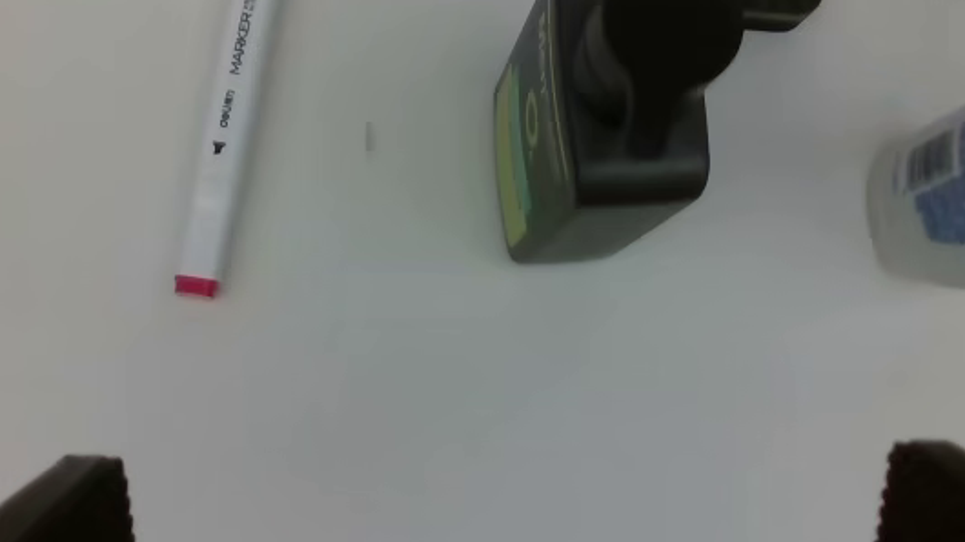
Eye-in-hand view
Which direction and how far sideways to align the fingertips with the white pink-tipped marker @ (235, 71)? -> Left 78 mm.
Which direction and how far sideways to align the fingertips with the dark green pump bottle @ (610, 110)? -> Right 29 mm.
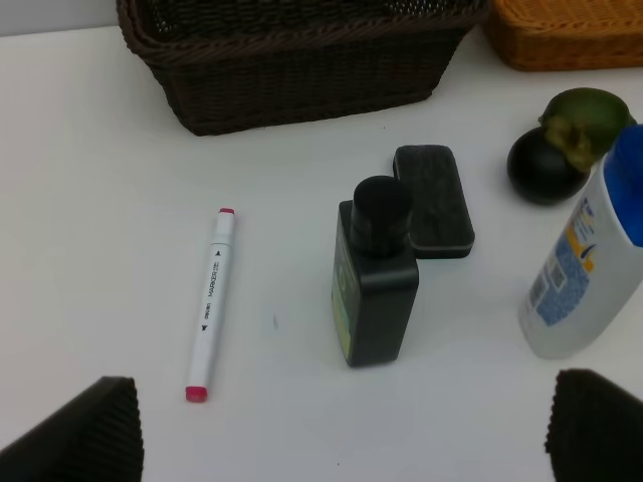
Which direction and how far sideways to align the fingertips with the pump bottle @ (374, 286)? -> Right 23 mm.
Which direction and how far sideways to align the fingertips with the marker @ (209, 306)? -> Left 82 mm.
